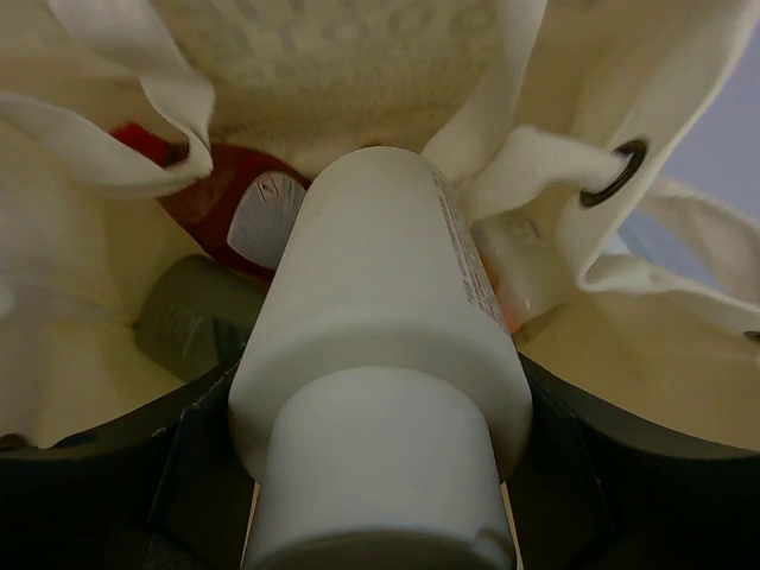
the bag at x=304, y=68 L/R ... left
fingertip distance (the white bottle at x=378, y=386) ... 6.4 centimetres
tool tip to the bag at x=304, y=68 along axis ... 11.0 centimetres
